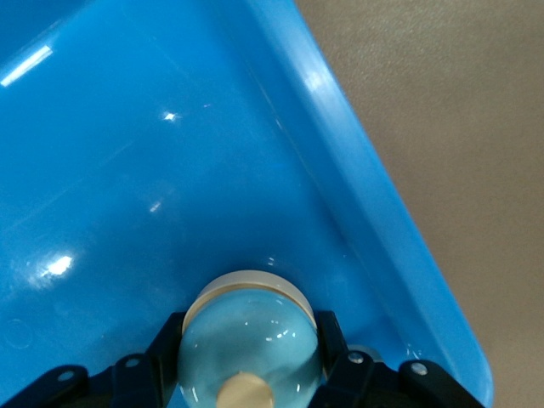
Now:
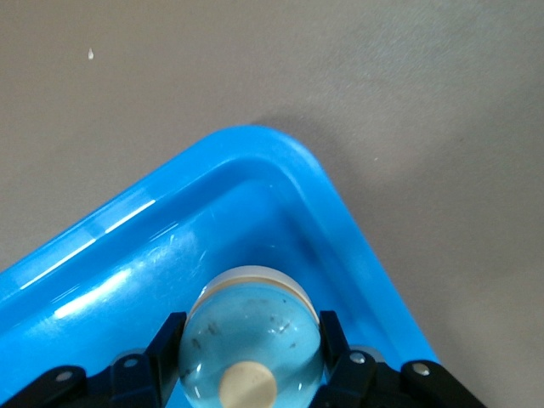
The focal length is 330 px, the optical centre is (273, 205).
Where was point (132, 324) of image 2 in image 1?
[27, 150]
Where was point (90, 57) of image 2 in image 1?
out of view
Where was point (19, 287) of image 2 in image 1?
out of view
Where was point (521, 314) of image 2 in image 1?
[489, 139]
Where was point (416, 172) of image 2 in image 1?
out of view
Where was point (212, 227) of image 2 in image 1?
[116, 22]
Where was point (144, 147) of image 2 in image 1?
out of view
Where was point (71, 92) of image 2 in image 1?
out of view
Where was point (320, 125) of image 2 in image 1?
out of view
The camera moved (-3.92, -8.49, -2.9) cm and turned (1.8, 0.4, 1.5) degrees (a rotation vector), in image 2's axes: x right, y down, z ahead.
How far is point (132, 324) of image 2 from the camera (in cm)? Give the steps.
Same point in image 1: (27, 150)
Lens distortion: small
With the camera's turn undone = (27, 150) rotated by (-1.8, -0.4, -1.5) degrees = (23, 167)
Shift in y = 167 - 324 = -157 px
Pixels from centre = 167 - 205 = -38 px
Depth = (focal length * move down - pixels from centre * move ahead) / shift = (330 * (-8.49) - (-38) * (-2.9)) / (-157) = (-2801.7 - 110.2) / (-157) = -2911.9 / (-157) = 18.5 cm
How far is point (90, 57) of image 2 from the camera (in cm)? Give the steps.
Same point in image 1: out of view, so can't triangulate
Estimated depth: about 16.8 cm
